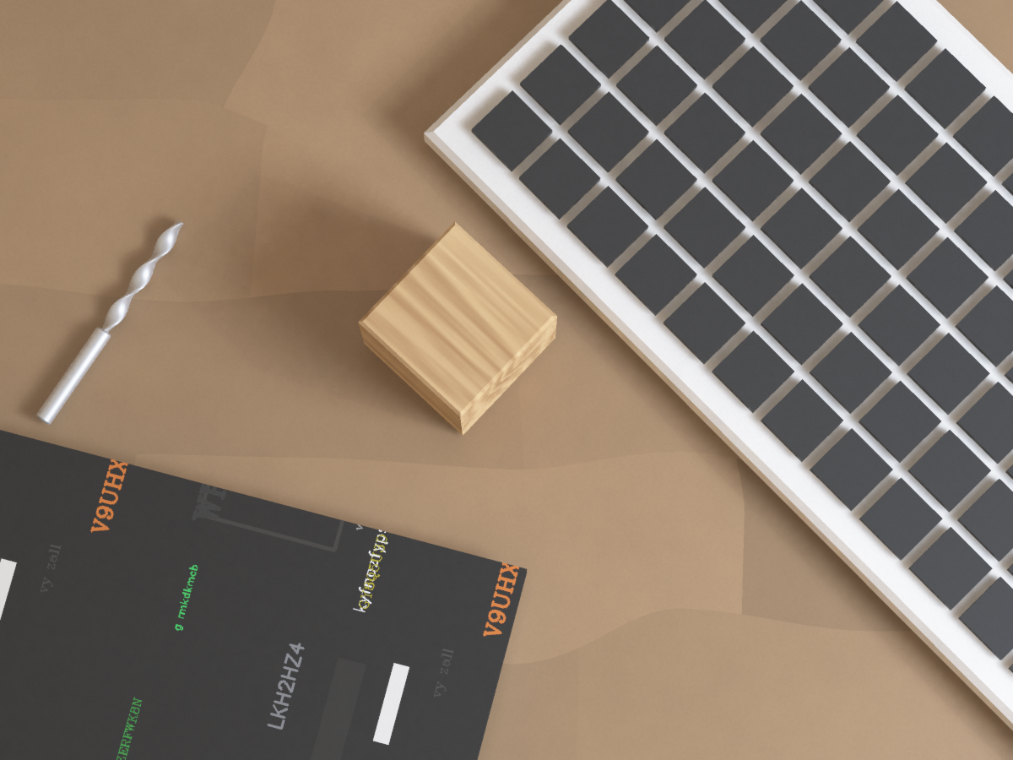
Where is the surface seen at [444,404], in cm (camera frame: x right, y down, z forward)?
(-1.7, 0.7, 81.5)

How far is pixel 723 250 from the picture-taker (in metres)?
0.840

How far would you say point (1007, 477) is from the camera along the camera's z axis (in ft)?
2.725

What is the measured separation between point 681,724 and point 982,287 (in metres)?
0.147

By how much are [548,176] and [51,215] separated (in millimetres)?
142

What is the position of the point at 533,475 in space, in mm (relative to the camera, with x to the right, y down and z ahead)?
(7, 27, 845)

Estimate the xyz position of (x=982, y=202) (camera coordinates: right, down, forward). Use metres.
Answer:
(0.132, -0.049, 0.842)

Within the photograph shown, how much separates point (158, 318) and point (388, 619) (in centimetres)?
10.8

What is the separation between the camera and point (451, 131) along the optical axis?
2.774ft

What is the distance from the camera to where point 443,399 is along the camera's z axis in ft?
2.659

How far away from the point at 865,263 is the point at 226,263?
0.179 m

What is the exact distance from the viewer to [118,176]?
0.858m

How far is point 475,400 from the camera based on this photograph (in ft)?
2.660

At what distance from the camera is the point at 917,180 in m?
0.840

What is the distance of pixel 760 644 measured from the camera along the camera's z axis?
0.838 m

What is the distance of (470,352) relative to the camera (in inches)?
31.97

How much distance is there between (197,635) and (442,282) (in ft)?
0.388

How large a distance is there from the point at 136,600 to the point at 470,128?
0.526ft
